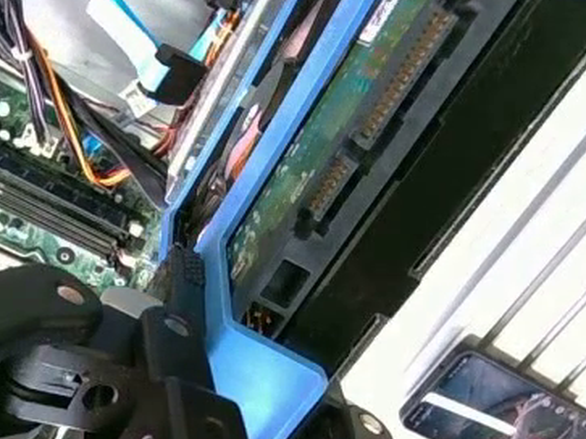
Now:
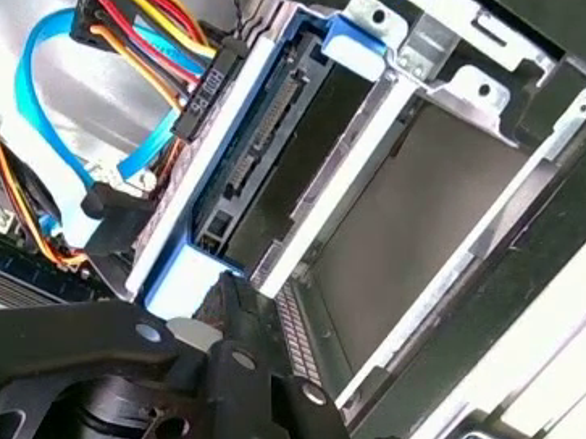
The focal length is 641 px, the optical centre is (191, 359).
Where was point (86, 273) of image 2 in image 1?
[119, 197]
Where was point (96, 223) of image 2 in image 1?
[165, 70]
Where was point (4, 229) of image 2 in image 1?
[49, 154]
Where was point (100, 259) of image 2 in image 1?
[138, 170]
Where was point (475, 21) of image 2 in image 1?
out of view
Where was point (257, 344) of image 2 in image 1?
moved
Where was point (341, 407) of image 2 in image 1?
hidden
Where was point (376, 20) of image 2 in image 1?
out of view
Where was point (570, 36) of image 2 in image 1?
out of view
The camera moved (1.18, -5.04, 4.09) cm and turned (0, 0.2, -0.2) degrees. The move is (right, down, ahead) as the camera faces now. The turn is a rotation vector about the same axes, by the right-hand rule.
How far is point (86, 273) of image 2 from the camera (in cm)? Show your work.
Match in image 1: (119, 197)
Lens distortion: small
Corrected for the turn = (119, 197) rotated by (0, -0.2, 0.2) degrees = (117, 197)
Disparity in y = 197 - 273 = -76 px
Pixels from centre = 197 - 359 = -162 px
Depth = (focal length × move down - pixels from centre × move ahead) / disparity = (641 × (-5.04) - (-162) × 4.09) / (-76) = (-3230.64 - (-662.58)) / (-76) = -2568.06 / (-76) = 33.8 cm
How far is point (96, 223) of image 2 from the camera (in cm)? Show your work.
Match in image 1: (165, 70)
Lens distortion: small
Corrected for the turn = (165, 70) rotated by (0, -0.2, 0.2) degrees = (164, 70)
Disparity in y = 70 - 223 = -153 px
Pixels from centre = 70 - 359 = -289 px
Depth = (focal length × move down - pixels from centre × move ahead) / disparity = (641 × (-5.04) - (-289) × 4.09) / (-153) = (-3230.64 - (-1182.01)) / (-153) = -2048.63 / (-153) = 13.4 cm
